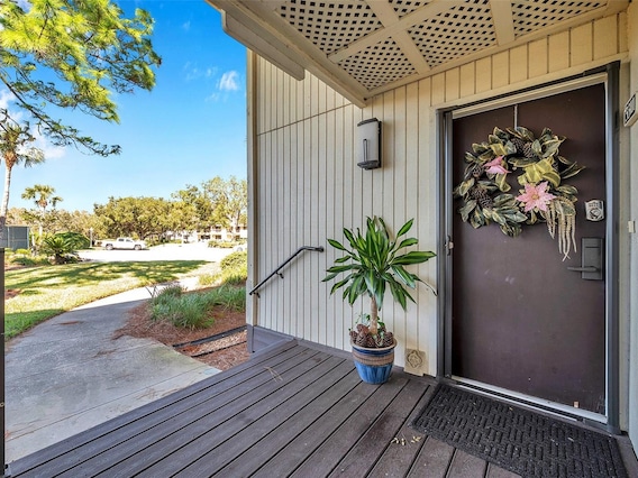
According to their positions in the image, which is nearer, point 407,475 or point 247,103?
point 407,475

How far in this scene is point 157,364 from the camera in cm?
347

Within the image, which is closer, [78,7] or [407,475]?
[407,475]

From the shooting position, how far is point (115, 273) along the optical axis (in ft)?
33.3

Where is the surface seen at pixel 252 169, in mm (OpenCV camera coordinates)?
(-853, -877, 3509)

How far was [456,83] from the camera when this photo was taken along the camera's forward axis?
81.6 inches

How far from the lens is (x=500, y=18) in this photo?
5.12 feet

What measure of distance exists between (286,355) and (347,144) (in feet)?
7.02

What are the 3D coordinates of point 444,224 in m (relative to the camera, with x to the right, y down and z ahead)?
(0.95, -0.11, 2.14)

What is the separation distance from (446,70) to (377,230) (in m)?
1.30

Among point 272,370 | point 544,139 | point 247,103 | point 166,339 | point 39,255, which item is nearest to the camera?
point 544,139

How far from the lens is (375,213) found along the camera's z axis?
8.11 ft

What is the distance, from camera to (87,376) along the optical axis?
3134mm

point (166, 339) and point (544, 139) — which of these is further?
point (166, 339)

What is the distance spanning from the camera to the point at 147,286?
25.9 feet

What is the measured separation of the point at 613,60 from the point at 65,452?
12.0ft

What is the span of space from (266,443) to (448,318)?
152 cm

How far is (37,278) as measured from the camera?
8396 millimetres

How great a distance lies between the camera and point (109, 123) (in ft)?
21.9

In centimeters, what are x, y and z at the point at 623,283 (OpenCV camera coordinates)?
(168, 24, 158)

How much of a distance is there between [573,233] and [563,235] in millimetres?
49

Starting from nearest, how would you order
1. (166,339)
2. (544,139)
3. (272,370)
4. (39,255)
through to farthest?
(544,139)
(272,370)
(166,339)
(39,255)

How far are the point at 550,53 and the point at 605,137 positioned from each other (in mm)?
616
